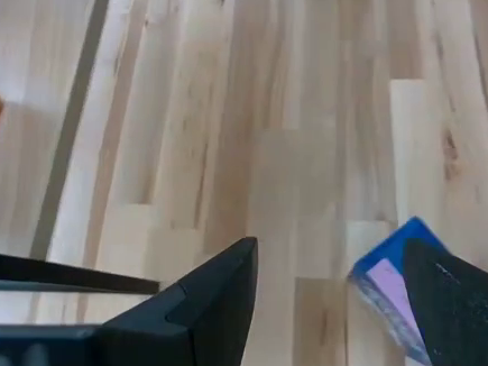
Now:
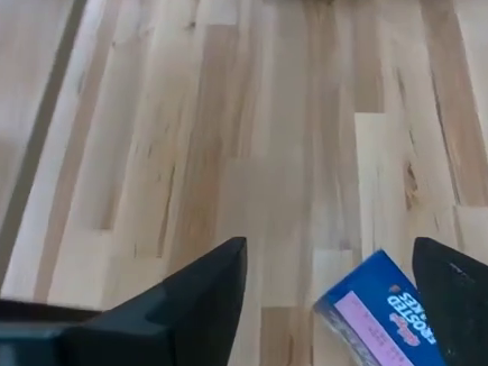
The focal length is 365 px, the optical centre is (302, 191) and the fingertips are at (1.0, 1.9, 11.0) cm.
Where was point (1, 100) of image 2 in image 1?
[40, 74]
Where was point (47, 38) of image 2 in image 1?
[78, 15]
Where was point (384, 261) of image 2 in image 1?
[419, 228]
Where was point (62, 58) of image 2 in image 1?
[92, 38]
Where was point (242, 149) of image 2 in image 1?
[274, 122]
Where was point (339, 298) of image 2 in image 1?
[372, 265]
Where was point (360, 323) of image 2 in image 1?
[394, 292]
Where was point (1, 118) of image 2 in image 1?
[41, 92]
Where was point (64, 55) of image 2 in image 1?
[95, 34]
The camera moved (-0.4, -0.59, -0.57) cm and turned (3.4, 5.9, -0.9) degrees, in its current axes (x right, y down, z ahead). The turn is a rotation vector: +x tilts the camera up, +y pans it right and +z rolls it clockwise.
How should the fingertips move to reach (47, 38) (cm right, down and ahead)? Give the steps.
Same point in image 1: (78, 15)
Lens distortion: small
Corrected for the turn = (78, 15) rotated by (-3.4, -5.9, 0.9) degrees = (33, 26)
Disparity in x = 33 - 47 = -14 px
Pixels from centre = 33 - 302 = -269 px
Depth = (focal length · move right - pixels from centre · move ahead) / disparity = (365 · (-0.4) - (-269) · (-0.57)) / (-14) = (-146 - 153.33) / (-14) = -299.33 / (-14) = 21.4 cm
Right of the camera ≈ -15.2 cm
Down from the camera ≈ -9.1 cm
From the fingertips = (right, down, depth) - fingertips = (-15.2, -9.1, 21.4) - (1.0, 1.9, 11.0) = (-16.2, -11.0, 10.4) cm
Would the fingertips close on that exact spot? no
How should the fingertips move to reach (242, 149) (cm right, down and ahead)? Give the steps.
Same point in image 1: (274, 122)
Lens distortion: small
Corrected for the turn = (274, 122) rotated by (-3.4, -5.9, 0.9) degrees = (237, 143)
Disparity in y = 143 - 149 = -6 px, too small to triangulate
Estimated depth ≈ 35.9 cm
Right of the camera = (x - centre x) · depth / focal length = (242 - 302) · 35.9 / 365 = -5.9 cm
Down from the camera = (y - centre y) · depth / focal length = (149 - 191) · 35.9 / 365 = -4.1 cm
From the fingertips = (right, down, depth) - fingertips = (-5.9, -4.1, 35.9) - (1.0, 1.9, 11.0) = (-6.9, -6.0, 24.9) cm
Would the fingertips close on that exact spot? no
